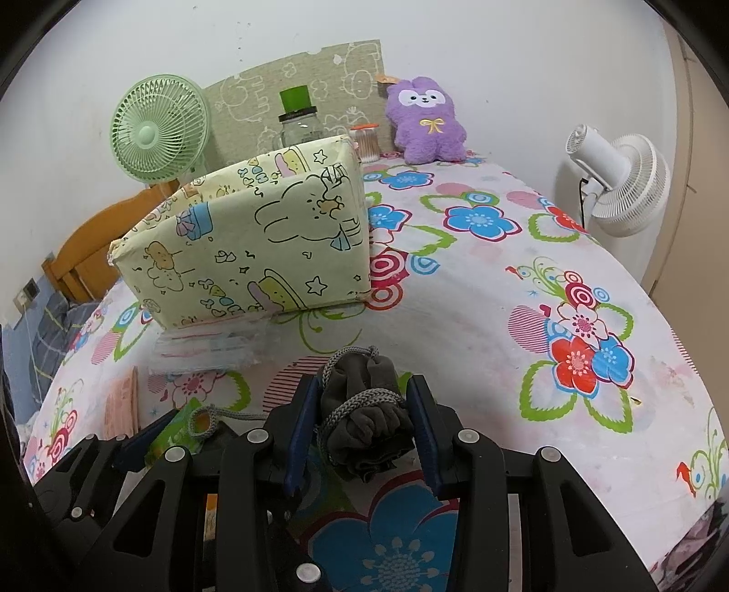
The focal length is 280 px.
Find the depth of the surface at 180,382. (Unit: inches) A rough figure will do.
7
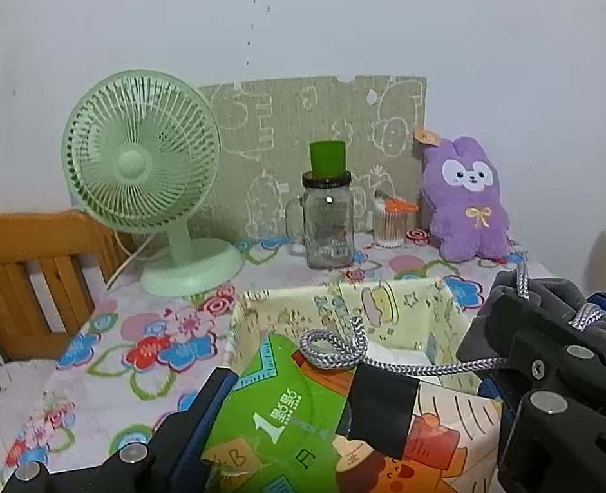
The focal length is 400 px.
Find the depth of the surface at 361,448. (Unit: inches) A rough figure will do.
3
